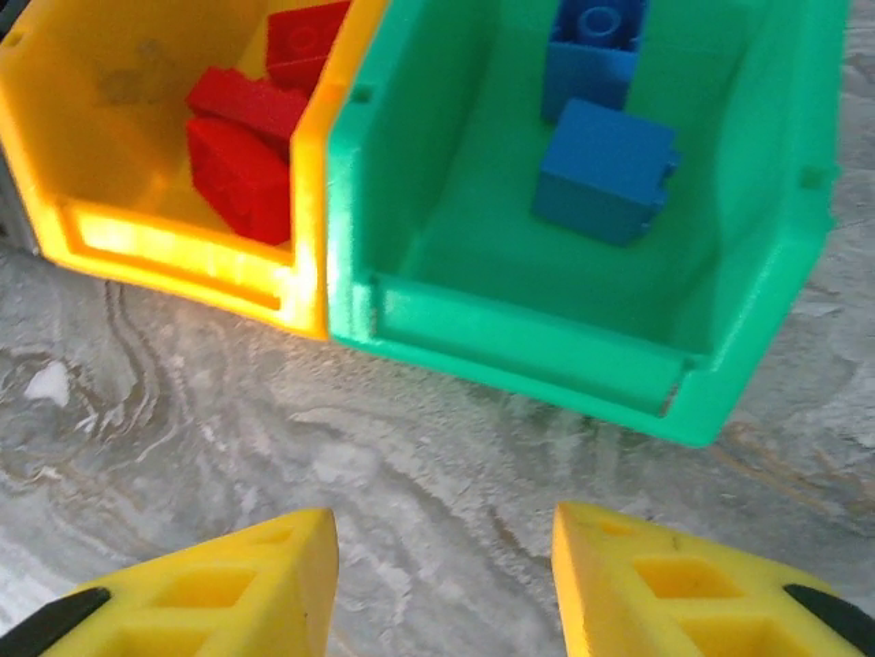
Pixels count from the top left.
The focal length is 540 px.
Input: Suppose I flip the picture like a mirror. Where does the red lego at (238, 174) land relative to the blue lego at (609, 163): right or left?
Output: right
Input: If this photo were placed immediately to the right of another photo, would the orange-yellow bin at (99, 74) be closer to the join than to this photo's outer edge?
Output: yes
Input: If the arm is centered on the red lego at (238, 174) and needs to be centered on the blue lego at (609, 163), does it move left or right in the camera view?
Output: right
